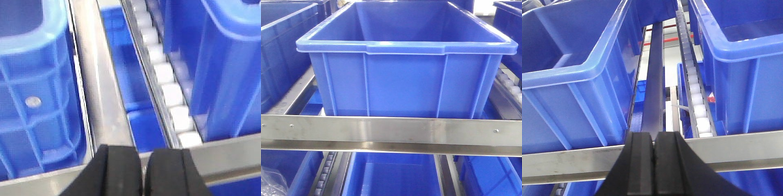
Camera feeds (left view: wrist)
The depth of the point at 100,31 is 17.4 inches.
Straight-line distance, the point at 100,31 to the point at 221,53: 8.3 inches.
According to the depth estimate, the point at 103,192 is 3.7 inches from the camera.
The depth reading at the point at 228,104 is 11.9 inches.
